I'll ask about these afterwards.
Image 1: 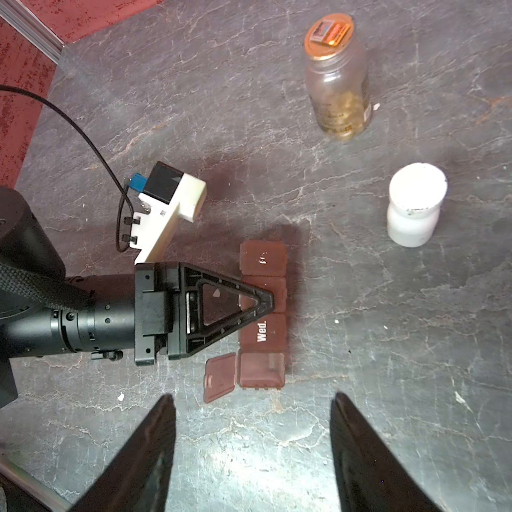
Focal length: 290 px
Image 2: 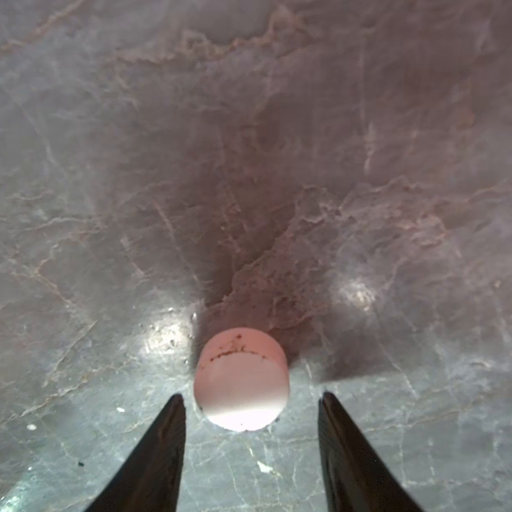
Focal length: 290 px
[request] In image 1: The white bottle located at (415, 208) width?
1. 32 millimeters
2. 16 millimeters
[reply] 1
